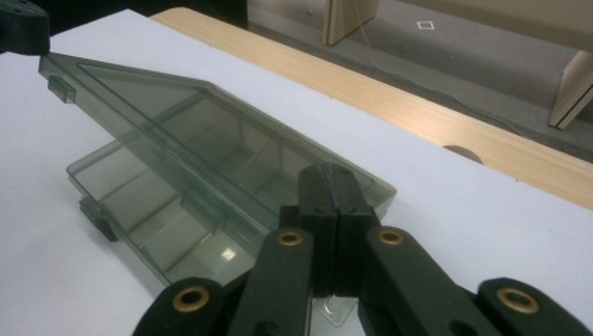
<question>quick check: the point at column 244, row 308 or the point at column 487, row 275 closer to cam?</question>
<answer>point at column 244, row 308</answer>
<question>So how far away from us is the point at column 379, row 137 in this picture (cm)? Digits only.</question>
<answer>30.7</answer>
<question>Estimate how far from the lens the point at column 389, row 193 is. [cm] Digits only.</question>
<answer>21.6</answer>
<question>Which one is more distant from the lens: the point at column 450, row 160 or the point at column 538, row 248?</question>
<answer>point at column 450, row 160</answer>
